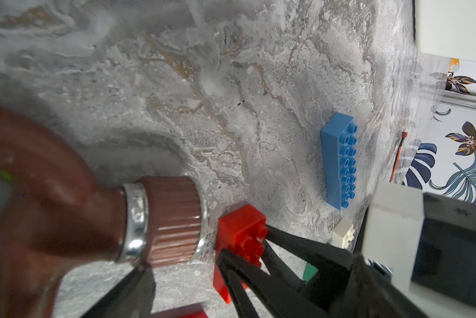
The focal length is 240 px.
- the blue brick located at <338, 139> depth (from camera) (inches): 9
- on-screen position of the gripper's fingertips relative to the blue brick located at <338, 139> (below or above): below
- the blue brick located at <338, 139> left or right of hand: right
